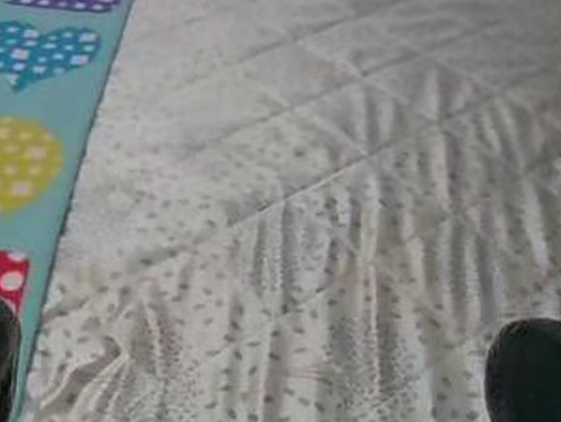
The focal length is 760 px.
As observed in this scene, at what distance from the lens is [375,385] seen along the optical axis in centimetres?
51.4

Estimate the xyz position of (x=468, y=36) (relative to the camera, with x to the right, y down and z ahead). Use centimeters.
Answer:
(20.9, -19.3, 90.2)

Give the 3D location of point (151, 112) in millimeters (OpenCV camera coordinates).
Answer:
(-122, -91, 724)

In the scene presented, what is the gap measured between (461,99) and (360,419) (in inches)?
16.20

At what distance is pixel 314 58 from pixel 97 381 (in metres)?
0.46

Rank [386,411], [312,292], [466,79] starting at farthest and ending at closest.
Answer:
[466,79] > [312,292] > [386,411]

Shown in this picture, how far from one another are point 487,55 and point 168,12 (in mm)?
353

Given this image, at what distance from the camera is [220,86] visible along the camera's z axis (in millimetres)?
769

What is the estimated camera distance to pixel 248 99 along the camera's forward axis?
29.81 inches

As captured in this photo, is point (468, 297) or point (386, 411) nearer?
point (386, 411)

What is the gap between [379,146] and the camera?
0.72 meters

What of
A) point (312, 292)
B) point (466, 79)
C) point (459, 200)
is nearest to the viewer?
point (312, 292)

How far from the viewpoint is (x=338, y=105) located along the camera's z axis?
0.77 metres

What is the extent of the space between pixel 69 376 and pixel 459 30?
0.62m

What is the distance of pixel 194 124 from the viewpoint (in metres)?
0.72

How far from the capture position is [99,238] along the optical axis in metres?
0.59

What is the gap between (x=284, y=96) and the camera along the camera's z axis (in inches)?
30.29

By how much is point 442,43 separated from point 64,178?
0.46 meters

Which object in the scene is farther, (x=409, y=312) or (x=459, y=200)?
(x=459, y=200)

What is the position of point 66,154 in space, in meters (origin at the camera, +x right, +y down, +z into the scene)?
(-0.188, -0.049, 0.661)

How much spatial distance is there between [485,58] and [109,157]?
0.44m

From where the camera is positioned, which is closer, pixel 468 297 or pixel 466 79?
pixel 468 297

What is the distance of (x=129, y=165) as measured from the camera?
0.66 m
